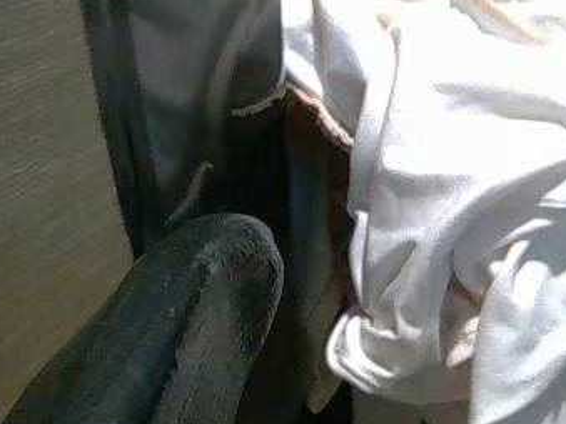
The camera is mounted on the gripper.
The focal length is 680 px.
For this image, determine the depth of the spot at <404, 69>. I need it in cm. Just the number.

28.4

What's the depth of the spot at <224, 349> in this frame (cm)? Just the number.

8.5

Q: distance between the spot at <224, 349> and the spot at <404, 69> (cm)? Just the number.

22.2

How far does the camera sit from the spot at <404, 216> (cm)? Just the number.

26.7

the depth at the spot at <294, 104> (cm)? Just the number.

32.5

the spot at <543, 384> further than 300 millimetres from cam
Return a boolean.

False

